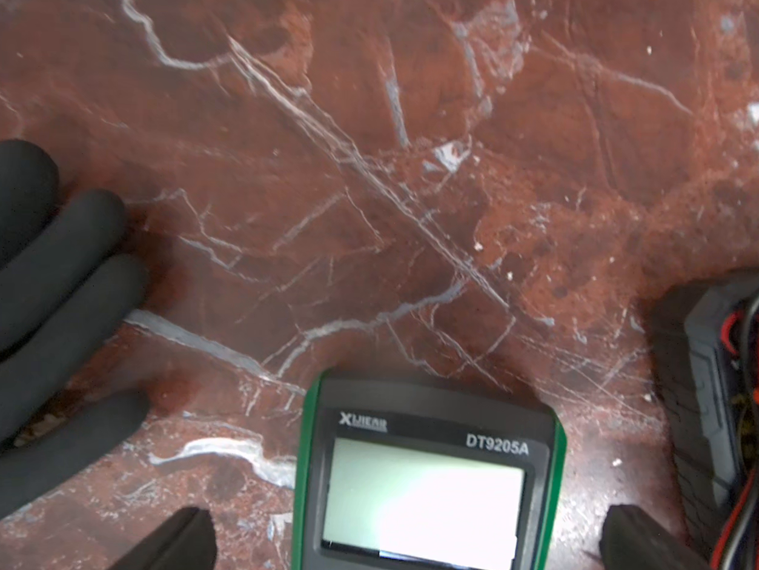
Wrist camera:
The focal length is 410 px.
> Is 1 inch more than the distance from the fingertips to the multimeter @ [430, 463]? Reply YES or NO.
NO
